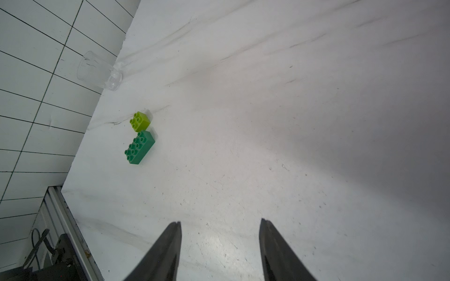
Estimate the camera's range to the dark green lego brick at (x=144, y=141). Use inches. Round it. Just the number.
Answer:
12
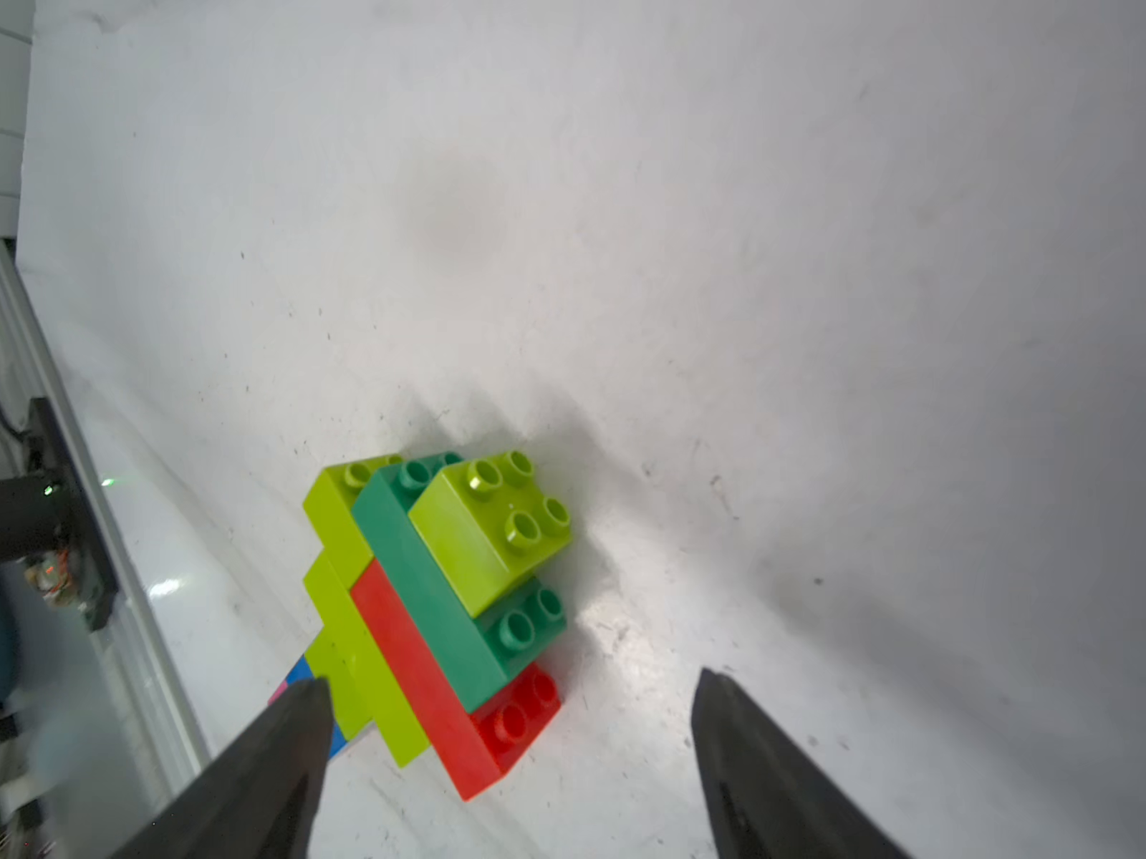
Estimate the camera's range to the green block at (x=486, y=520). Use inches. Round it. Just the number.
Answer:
5
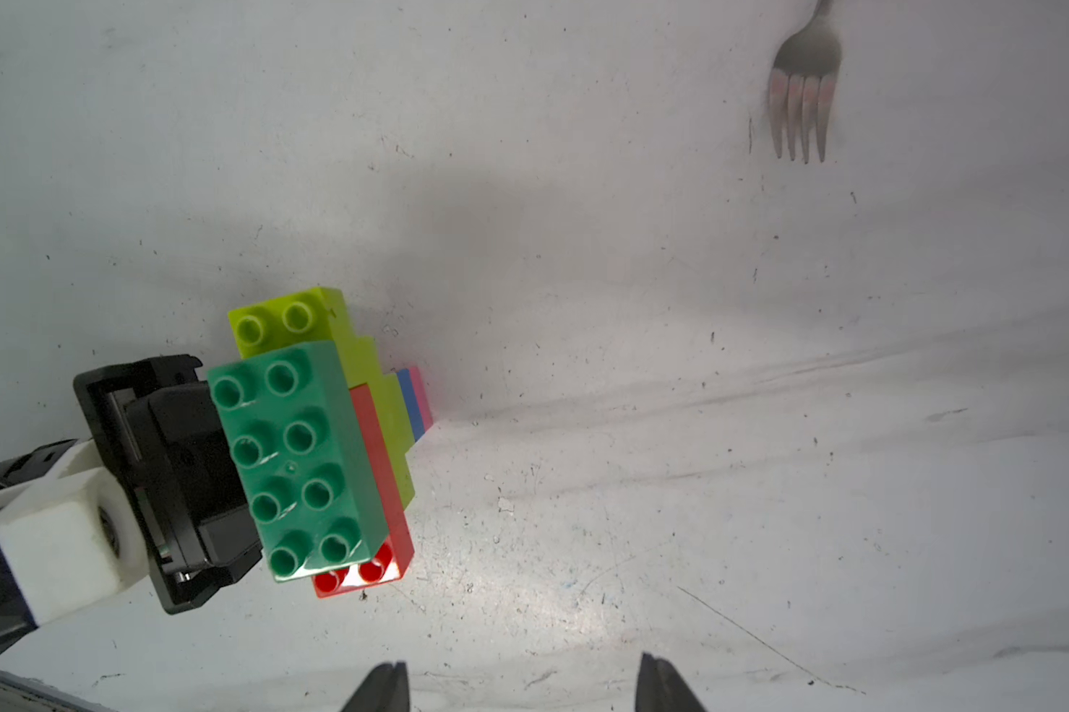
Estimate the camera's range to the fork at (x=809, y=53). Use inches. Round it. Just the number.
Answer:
8
